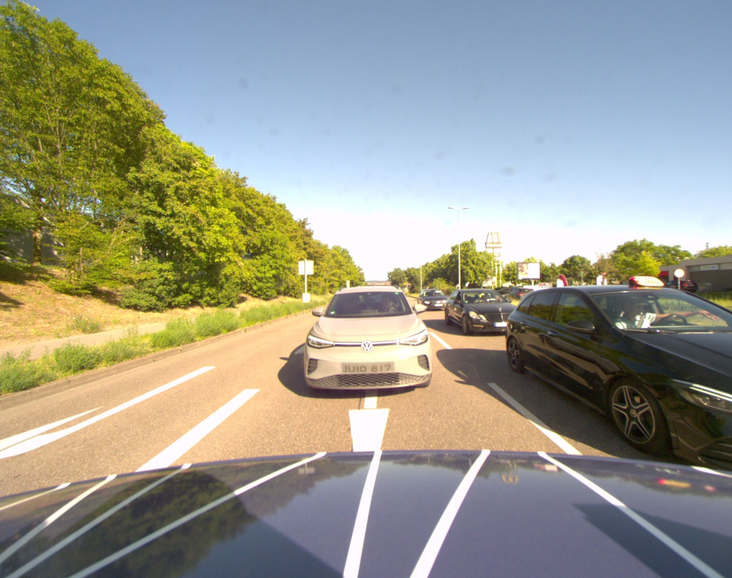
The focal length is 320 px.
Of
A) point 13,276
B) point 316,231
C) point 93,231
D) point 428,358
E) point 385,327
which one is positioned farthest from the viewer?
point 316,231

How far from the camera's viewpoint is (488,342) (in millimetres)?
9241

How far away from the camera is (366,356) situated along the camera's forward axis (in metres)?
4.12

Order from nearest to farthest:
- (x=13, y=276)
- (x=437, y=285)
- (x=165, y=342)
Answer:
(x=165, y=342) < (x=13, y=276) < (x=437, y=285)

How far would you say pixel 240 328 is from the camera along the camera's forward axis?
13.1 meters

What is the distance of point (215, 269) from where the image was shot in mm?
20270

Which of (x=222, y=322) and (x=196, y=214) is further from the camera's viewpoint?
(x=196, y=214)

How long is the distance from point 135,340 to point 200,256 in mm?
6402

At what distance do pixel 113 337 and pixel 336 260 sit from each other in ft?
223

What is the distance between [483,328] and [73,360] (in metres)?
9.49

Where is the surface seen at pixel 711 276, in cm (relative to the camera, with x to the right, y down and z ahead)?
(4364, -164, 3834)

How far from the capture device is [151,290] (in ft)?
49.0

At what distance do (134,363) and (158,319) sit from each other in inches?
340

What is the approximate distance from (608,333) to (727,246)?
9397cm

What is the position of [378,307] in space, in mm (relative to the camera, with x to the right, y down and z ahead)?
(231, 319, 5580)

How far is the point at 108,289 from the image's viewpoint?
521 inches

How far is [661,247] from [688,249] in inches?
174

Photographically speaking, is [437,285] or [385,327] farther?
[437,285]

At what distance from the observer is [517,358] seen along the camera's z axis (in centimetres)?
537

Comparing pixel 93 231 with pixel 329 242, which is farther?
pixel 329 242

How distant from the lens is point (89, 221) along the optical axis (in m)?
17.4

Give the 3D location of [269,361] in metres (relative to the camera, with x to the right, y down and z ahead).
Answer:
(-2.39, 1.79, 8.01)

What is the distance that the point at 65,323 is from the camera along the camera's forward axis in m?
11.3
